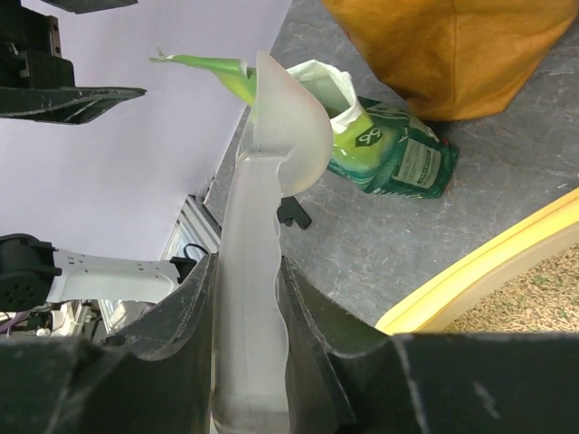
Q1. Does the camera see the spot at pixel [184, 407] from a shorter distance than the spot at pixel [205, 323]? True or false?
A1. true

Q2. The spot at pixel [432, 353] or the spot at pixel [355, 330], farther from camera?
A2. the spot at pixel [355, 330]

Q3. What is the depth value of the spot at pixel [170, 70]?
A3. 766 millimeters

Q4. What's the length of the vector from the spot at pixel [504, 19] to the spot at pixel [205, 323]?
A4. 424 millimeters

